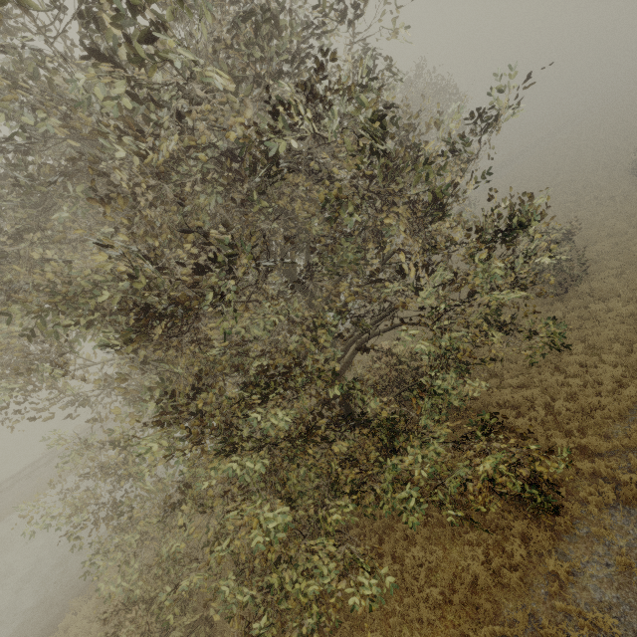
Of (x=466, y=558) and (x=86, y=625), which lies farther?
(x=86, y=625)

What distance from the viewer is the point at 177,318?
4500 mm

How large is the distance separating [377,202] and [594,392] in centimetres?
1086

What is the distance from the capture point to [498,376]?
14.4 meters

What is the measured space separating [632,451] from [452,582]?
670 centimetres

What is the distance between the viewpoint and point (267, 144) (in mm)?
3818

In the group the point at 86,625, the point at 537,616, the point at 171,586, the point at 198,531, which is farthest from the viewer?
the point at 86,625

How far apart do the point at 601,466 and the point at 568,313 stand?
9.07 metres

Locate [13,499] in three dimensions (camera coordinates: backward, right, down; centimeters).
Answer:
(-2277, -2181, 1291)

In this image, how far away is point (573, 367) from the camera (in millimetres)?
12430

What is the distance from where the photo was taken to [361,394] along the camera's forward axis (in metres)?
7.89

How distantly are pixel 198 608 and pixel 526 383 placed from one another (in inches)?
579

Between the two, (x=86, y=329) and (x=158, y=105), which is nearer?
(x=158, y=105)

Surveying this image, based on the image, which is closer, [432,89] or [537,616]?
[537,616]

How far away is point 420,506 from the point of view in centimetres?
662

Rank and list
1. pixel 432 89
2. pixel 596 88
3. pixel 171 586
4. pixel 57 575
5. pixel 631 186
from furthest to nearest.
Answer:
pixel 596 88 → pixel 631 186 → pixel 432 89 → pixel 57 575 → pixel 171 586

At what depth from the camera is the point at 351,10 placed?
495 centimetres

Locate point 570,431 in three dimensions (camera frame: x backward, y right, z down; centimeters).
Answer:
(-1096, 868, 389)

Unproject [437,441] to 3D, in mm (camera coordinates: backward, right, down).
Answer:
(-9125, 3408, 3522)
